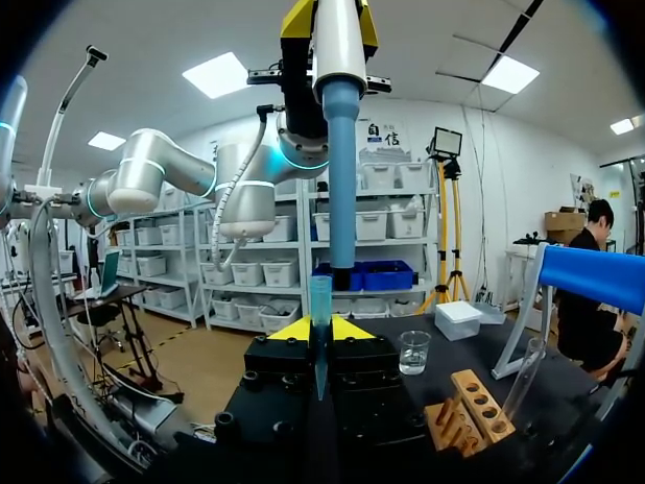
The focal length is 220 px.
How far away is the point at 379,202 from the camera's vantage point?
2163 mm

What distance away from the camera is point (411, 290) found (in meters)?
1.73

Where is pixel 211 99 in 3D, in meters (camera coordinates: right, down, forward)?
(-1.316, -1.673, 1.952)

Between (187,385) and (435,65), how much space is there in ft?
11.52

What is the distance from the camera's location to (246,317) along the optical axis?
2011mm

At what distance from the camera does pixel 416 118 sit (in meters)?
2.16

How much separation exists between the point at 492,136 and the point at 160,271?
16.099ft

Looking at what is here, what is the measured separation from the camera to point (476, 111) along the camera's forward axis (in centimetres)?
201.7

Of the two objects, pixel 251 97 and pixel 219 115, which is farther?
pixel 219 115

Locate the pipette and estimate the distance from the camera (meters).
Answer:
(343, 150), 0.083 meters

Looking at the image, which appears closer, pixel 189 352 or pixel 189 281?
pixel 189 352

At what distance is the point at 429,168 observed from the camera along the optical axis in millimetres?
1672

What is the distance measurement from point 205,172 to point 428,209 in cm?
204.9

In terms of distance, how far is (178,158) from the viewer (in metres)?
0.42

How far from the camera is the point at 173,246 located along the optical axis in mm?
2077

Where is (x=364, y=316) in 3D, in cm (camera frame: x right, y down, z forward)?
(35.6, 63.1, 176.4)

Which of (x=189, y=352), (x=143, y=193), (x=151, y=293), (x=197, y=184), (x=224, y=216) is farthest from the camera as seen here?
(x=151, y=293)

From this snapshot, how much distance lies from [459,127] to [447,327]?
104.93 inches
